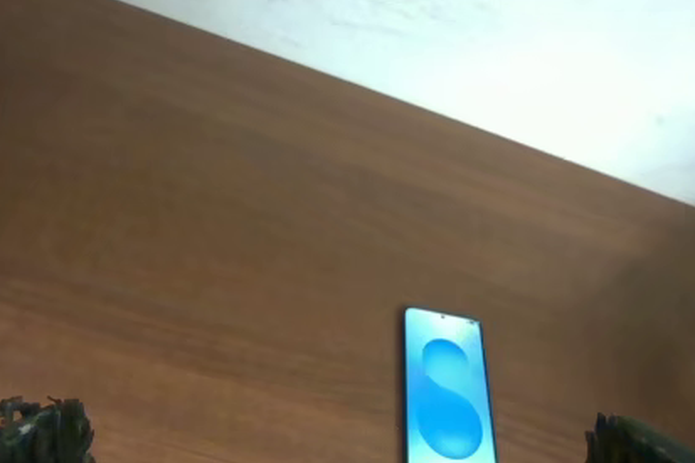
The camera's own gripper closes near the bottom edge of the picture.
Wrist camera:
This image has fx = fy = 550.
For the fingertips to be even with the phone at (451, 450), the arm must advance 234 mm.
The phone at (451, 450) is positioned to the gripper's right.
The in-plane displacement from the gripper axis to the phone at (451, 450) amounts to 78 mm right and 248 mm down.
